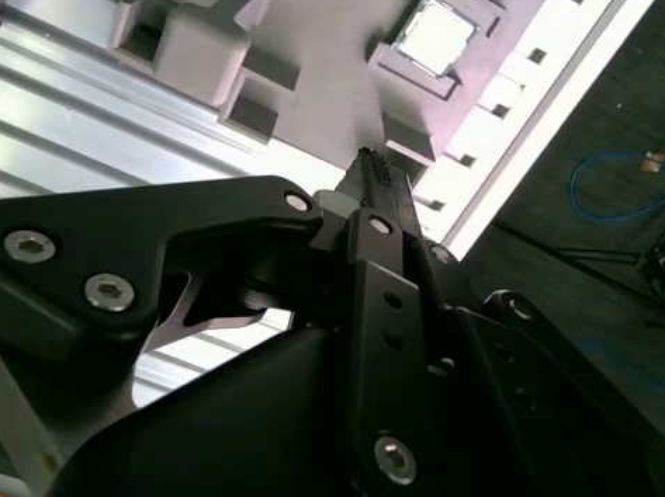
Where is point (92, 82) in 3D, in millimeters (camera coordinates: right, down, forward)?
(-157, -109, 357)

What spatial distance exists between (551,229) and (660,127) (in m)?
0.336

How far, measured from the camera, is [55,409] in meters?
0.072

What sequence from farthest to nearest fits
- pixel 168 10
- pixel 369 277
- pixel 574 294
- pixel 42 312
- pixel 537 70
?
pixel 574 294 → pixel 537 70 → pixel 168 10 → pixel 369 277 → pixel 42 312

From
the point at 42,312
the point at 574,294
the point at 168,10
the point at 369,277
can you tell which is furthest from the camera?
the point at 574,294

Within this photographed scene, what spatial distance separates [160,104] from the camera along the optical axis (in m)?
0.364

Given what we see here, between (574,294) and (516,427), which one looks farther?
(574,294)

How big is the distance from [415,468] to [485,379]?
2.6cm

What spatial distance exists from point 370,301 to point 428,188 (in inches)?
12.14

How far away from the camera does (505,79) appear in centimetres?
34.5

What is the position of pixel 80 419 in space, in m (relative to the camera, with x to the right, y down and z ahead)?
(-0.033, 0.022, 0.073)

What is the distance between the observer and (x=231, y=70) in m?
0.203

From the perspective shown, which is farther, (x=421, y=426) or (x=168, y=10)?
(x=168, y=10)

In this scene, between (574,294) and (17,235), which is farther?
(574,294)

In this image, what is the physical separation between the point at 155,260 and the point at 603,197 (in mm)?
1437

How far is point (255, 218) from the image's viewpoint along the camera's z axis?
10.6cm

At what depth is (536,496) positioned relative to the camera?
0.070 m

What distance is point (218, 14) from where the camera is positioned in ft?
0.671

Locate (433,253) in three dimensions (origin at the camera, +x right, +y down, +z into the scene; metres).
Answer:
(0.024, 0.001, 0.132)

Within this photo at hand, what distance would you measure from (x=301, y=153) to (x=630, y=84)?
3.548 ft

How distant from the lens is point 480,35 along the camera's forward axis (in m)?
0.321

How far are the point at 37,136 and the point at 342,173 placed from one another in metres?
0.213

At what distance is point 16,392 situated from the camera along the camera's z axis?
0.073 metres
